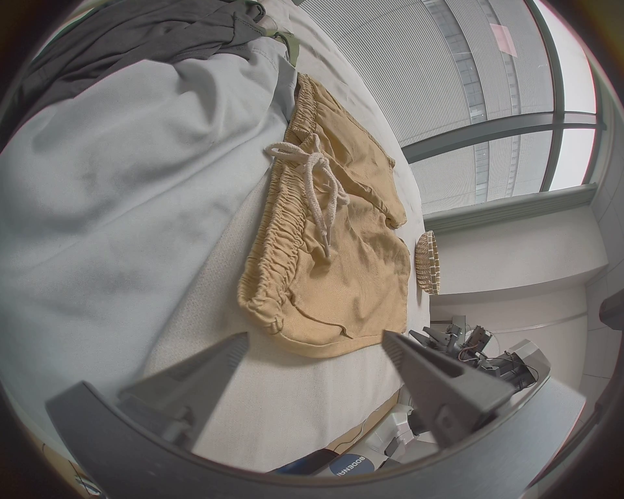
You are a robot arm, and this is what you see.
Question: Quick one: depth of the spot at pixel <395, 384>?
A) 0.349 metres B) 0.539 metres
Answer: A

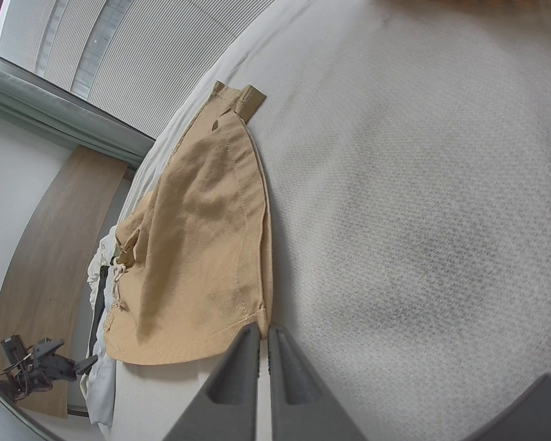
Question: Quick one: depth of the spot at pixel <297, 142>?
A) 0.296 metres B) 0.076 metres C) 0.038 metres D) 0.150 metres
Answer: D

